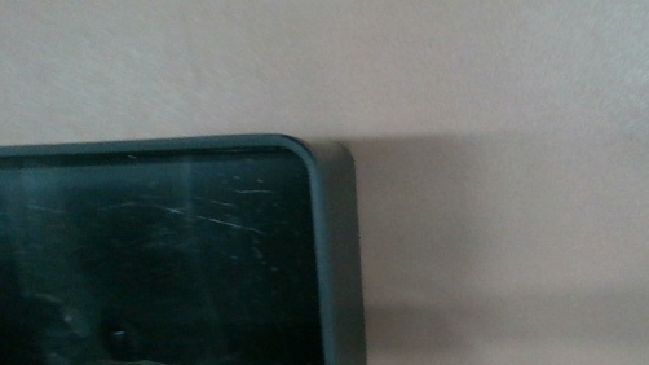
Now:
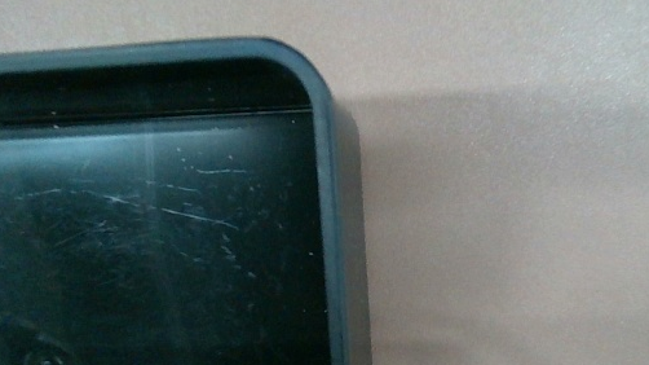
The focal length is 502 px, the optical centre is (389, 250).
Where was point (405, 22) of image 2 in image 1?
[404, 70]
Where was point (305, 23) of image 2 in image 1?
[329, 70]
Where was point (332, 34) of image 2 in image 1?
[349, 78]
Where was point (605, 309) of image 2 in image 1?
[560, 294]
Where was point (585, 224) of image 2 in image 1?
[543, 226]
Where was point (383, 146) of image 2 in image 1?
[387, 164]
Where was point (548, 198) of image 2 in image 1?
[515, 206]
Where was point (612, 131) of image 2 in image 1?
[564, 155]
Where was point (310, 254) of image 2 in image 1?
hidden
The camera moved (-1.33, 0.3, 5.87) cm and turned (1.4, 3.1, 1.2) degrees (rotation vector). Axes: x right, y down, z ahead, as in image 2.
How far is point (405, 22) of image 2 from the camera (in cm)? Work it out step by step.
In image 1: (404, 70)
Lens distortion: small
Corrected for the turn = (404, 70) rotated by (-1.4, -3.1, -1.2) degrees = (373, 84)
Shift in y = 84 - 22 = 62 px
Pixels from centre = 84 - 250 = -166 px
Depth = (focal length × move down - pixels from centre × move ahead) / shift = (502 × 0.3 - (-166) × 5.87) / 62 = (150.6 - (-974.42)) / 62 = 1125.02 / 62 = 18.1 cm
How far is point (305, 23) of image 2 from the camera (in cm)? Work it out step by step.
In image 1: (329, 70)
Lens distortion: small
Corrected for the turn = (329, 70) rotated by (-1.4, -3.1, -1.2) degrees = (298, 84)
Shift in y = 84 - 23 = 61 px
Pixels from centre = 84 - 250 = -166 px
Depth = (focal length × move down - pixels from centre × move ahead) / shift = (502 × 0.3 - (-166) × 5.87) / 61 = (150.6 - (-974.42)) / 61 = 1125.02 / 61 = 18.4 cm
